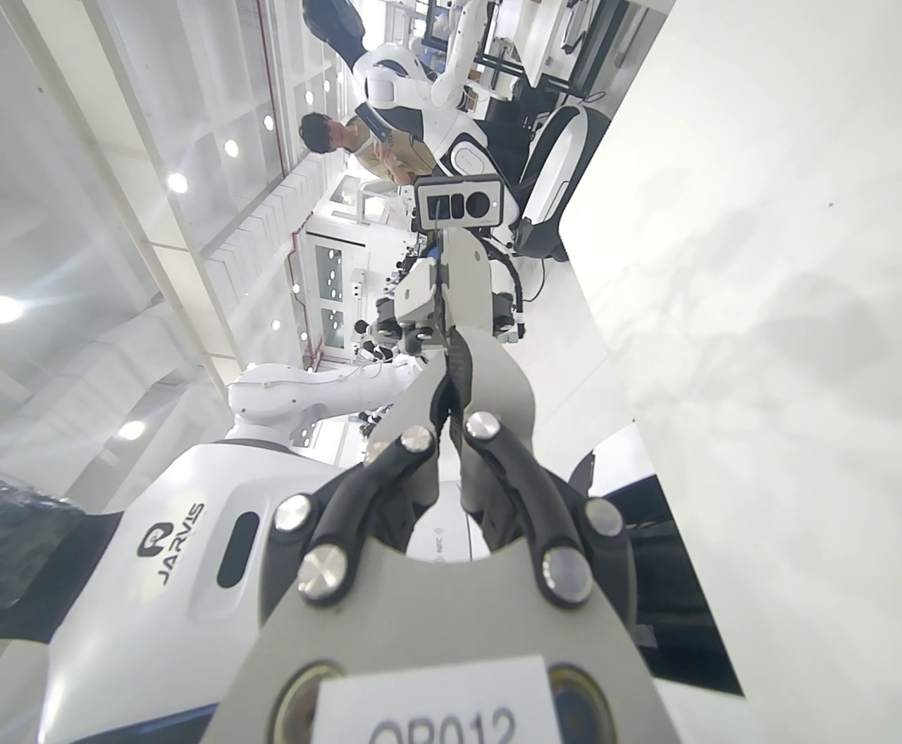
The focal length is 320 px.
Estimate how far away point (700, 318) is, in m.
0.258
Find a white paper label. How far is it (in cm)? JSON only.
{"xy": [502, 701], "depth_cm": 4.3}
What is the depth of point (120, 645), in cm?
26.8
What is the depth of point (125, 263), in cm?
308.1
